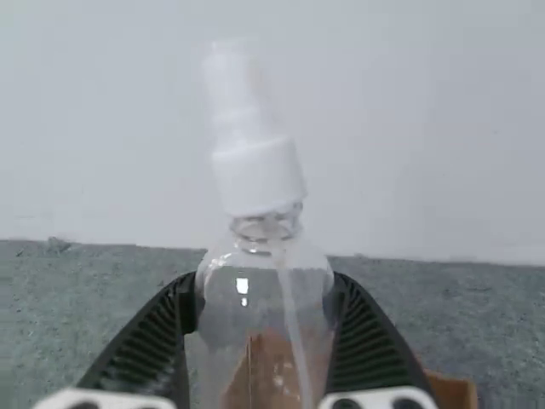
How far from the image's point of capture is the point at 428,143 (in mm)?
462

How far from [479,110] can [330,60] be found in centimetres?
17.5

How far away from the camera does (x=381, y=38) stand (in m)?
0.413

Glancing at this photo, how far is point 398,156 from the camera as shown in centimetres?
47.7

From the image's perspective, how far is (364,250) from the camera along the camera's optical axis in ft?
1.817

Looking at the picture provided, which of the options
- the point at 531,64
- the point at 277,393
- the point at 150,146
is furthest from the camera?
the point at 150,146

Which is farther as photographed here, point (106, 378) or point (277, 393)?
point (277, 393)

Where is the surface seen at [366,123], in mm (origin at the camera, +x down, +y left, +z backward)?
(-99, -105, -465)

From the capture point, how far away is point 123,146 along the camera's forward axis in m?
0.554

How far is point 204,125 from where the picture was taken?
51.3 cm

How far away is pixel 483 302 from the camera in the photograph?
0.455m

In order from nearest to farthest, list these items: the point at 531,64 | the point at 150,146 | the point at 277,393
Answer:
the point at 277,393
the point at 531,64
the point at 150,146

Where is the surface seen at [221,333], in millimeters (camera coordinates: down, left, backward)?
(41, 18, -122)

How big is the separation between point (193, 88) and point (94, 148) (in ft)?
0.629

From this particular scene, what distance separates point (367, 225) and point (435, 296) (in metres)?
0.125

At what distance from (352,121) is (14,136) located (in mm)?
498

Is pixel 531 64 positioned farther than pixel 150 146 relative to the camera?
No

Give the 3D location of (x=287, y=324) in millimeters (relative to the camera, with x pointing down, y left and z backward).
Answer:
(37, -2, -121)

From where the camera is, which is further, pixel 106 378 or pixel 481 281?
pixel 481 281

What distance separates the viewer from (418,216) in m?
0.510

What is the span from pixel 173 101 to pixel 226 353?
17.21 inches

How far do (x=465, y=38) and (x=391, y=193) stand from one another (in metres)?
0.194

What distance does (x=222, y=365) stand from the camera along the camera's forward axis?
12.5 centimetres
